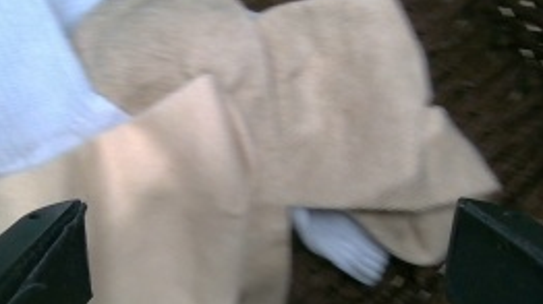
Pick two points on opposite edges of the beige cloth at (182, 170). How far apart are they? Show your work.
Real size ≈ 12.2 cm
Opposite edges: (75, 39), (284, 293)
Size in the image = √((284 − 75)² + (293 − 39)²) = 329 px
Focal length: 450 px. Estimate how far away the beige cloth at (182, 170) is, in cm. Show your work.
Depth = focal length × real size ÷ size in the image = 450 × 12.2 ÷ 329 = 16.7 cm
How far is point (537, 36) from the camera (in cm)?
19.6
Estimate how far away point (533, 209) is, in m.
0.18
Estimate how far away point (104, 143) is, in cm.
14.5
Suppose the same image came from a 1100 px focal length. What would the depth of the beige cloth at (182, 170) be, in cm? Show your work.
Depth = focal length × real size ÷ size in the image = 1100 × 12.2 ÷ 329 = 40.8 cm
